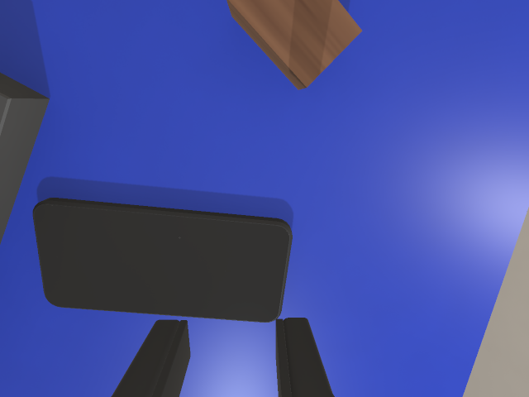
From the hand's current position, the block at pixel (297, 33) is to the right.
Lining my fingers up with the phone takes a sideways move of 4.6 centimetres to the left.
For the arm to point straight at the spot at (23, 214), its up/down shift in the gripper's own frame is 1.8 centimetres up.
Depth aside, aligning with the spot at (385, 204) needs a move of 8.2 centimetres to the right and 2.3 centimetres up.
